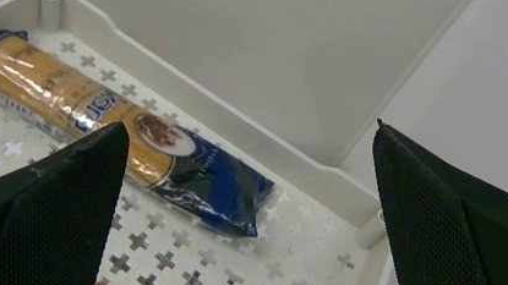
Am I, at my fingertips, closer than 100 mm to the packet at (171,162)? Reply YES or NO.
NO.
